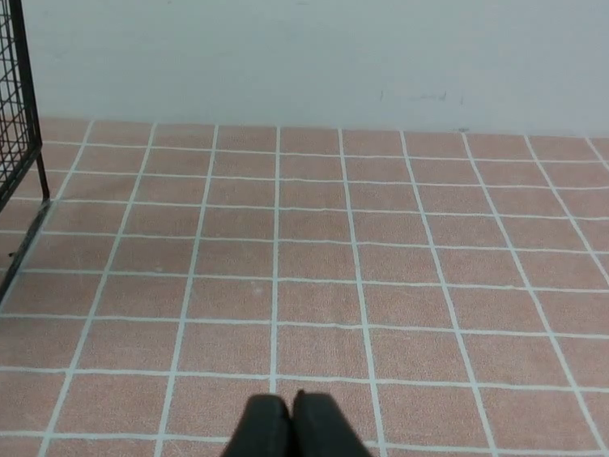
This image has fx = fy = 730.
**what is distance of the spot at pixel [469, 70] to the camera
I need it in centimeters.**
I'd say 58.6 cm.

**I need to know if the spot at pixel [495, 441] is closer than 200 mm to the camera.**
No

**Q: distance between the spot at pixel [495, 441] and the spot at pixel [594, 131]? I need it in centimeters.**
About 37.0 cm, straight-line.

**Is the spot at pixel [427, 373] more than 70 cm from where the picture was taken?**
No

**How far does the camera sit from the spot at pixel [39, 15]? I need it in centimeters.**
Depth: 55.0 cm.

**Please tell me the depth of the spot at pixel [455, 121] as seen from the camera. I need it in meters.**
That's 0.610 m.

